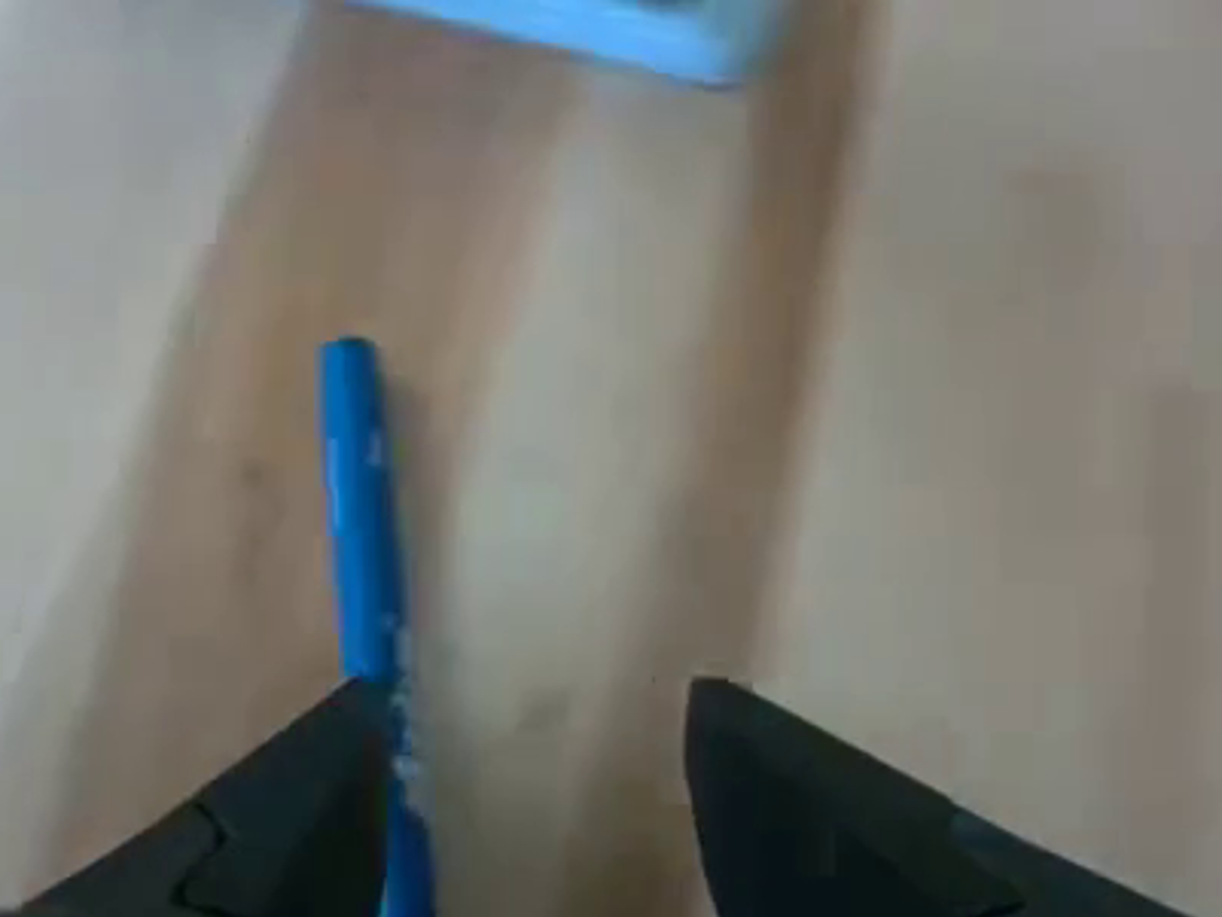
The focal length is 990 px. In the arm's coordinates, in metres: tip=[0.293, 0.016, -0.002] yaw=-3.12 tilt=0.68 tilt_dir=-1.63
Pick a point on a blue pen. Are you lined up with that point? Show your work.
Blue pen: at (364, 613)
Going straight down, the gripper lands at: (544, 743)
Gap right in the image ≈ -0.022 m
Gap up in the image ≈ 0.015 m
Image right, in the arm's axes = (cos(yaw), sin(yaw)) = (cos(-3.12), sin(-3.12)) = (-1.000, -0.022)
Image up, in the arm's axes = (-sin(yaw), cos(yaw)) = (0.022, -1.000)
Move = gap right * image right + gap up * image up = -0.022 * (-1.000, -0.022) + 0.015 * (0.022, -1.000) = (0.022, -0.015) m
Target = tip + move = (0.293, 0.016) + (0.022, -0.015) = (0.315, 0.001) m
Distance to move = sqrt(0.022^2 + (-0.015)^2) = 0.027 m
Lined up (within 0.02 m)? 0.027 >= 0.02, so no
